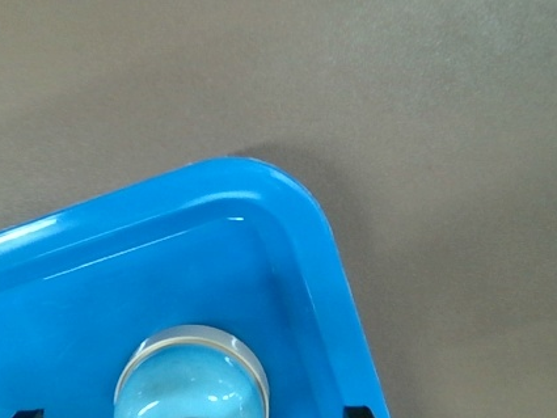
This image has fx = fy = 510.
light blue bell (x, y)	(193, 409)
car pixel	Not visible.
